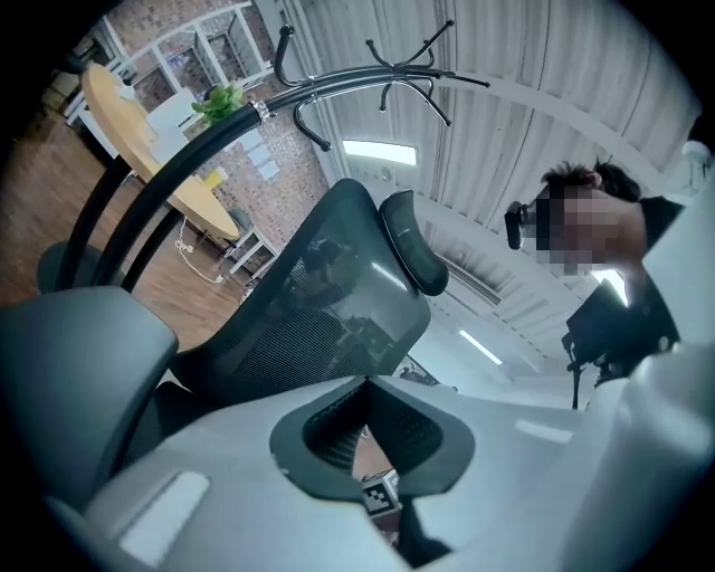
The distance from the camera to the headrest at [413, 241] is 42.6 centimeters.
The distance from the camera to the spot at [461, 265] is 269.3 centimeters.
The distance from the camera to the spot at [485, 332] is 307.0 centimeters.
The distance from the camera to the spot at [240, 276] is 224.2 centimeters.
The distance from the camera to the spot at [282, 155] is 201.4 centimeters.
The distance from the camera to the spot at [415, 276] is 43.4 centimeters.
